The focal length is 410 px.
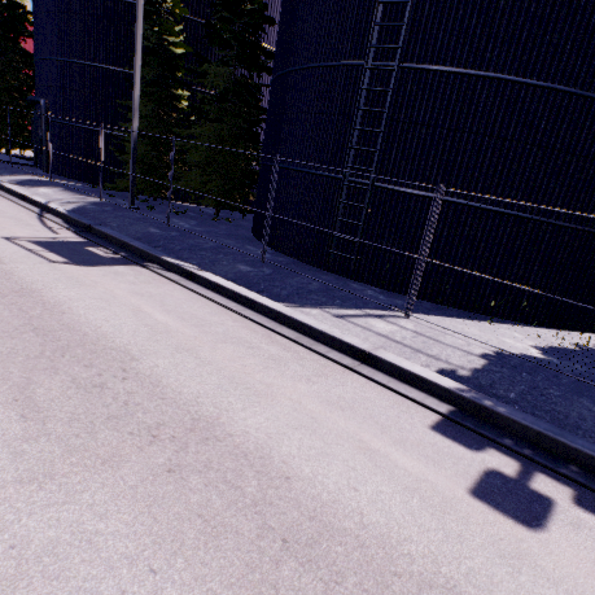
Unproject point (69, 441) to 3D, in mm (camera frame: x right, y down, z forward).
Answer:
(-2137, 1383, 4084)

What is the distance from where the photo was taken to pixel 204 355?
6.36 metres

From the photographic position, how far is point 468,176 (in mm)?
11165

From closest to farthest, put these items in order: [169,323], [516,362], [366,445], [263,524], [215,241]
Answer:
[263,524] < [366,445] < [169,323] < [516,362] < [215,241]

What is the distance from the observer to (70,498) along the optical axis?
3413 millimetres

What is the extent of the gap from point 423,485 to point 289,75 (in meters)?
14.6

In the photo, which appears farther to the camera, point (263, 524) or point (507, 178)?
point (507, 178)

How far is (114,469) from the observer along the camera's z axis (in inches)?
149

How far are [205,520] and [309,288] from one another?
8.24 metres

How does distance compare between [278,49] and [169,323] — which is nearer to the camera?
[169,323]

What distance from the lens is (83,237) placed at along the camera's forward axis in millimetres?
12588

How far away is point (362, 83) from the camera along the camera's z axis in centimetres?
1194

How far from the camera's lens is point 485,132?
10.8 metres

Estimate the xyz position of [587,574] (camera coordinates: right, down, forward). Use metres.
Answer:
(2.57, 2.46, 3.23)

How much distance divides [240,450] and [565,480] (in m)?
3.90

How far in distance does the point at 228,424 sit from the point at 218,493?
3.60 feet

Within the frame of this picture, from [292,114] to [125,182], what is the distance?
12.2m

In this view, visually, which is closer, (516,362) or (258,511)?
(258,511)

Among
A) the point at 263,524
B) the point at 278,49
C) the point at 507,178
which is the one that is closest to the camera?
the point at 263,524

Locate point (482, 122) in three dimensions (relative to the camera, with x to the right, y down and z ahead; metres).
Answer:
(4.90, -4.55, 10.82)

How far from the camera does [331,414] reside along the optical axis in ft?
17.2

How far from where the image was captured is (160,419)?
4628 millimetres

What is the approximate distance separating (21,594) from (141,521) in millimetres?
812
